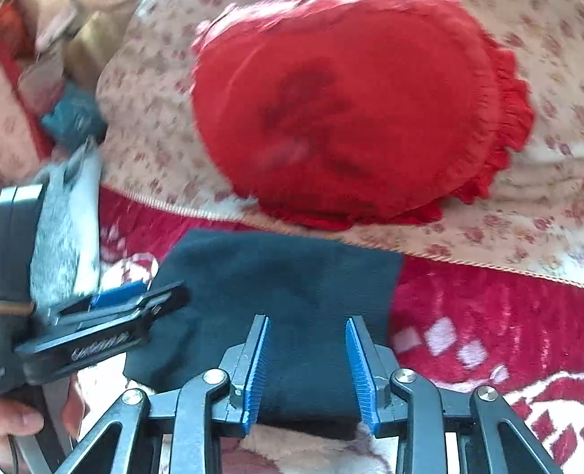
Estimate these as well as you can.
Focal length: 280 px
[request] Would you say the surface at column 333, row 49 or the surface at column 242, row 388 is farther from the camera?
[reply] the surface at column 333, row 49
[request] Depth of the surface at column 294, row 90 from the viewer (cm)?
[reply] roughly 25.6 cm
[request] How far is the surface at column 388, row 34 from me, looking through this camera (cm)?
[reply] roughly 19.5 cm
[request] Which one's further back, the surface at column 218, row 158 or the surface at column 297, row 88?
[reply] the surface at column 218, row 158
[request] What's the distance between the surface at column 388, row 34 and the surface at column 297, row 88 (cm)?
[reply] roughly 10.8 cm
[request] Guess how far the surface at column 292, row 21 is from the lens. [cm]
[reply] roughly 22.2 cm
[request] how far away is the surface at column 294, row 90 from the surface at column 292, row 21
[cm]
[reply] roughly 8.0 cm
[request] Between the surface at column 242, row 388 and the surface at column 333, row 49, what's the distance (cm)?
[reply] roughly 27.7 cm
